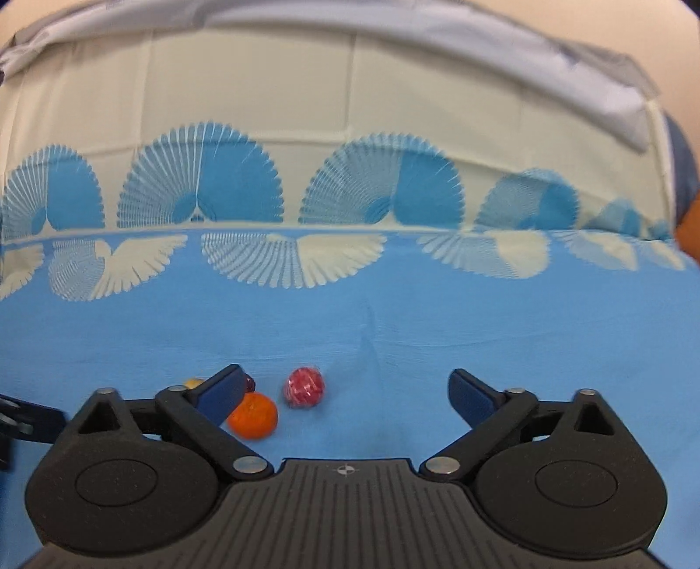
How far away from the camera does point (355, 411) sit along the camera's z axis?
24.3 cm

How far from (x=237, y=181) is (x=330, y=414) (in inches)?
14.40

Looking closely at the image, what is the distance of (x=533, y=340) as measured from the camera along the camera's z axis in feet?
1.044

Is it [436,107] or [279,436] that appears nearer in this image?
[279,436]

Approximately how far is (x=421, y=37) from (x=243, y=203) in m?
0.386

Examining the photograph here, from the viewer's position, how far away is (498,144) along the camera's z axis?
49.0cm

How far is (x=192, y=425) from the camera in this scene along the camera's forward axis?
6.9 cm

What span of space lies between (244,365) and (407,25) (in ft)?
1.712

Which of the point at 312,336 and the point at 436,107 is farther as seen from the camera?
the point at 436,107

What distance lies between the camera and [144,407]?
0.260 ft

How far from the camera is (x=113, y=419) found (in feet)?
0.227

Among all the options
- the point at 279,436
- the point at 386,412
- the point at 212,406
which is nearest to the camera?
the point at 212,406

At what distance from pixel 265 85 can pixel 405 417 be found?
463 millimetres

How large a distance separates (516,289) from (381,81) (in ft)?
1.195

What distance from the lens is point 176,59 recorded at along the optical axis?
1.143 feet

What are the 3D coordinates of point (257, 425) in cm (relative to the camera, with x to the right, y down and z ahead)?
(-6.5, 9.3, 21.2)

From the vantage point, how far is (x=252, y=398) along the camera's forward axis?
0.733 feet

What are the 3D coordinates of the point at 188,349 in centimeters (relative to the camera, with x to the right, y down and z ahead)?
(-15.6, 5.4, 28.8)

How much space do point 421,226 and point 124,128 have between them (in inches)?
20.24

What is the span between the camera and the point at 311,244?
463mm

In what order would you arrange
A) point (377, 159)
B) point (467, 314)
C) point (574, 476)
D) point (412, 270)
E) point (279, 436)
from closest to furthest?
point (574, 476) < point (279, 436) < point (467, 314) < point (412, 270) < point (377, 159)

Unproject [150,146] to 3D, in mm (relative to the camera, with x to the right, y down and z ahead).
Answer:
(-301, -222, 395)

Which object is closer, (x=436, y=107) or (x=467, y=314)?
(x=467, y=314)
